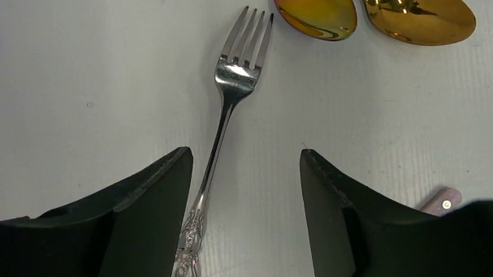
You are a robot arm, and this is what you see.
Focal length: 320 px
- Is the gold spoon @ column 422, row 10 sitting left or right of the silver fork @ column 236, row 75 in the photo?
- Right.
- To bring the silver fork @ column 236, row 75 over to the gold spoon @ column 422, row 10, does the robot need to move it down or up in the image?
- Up.
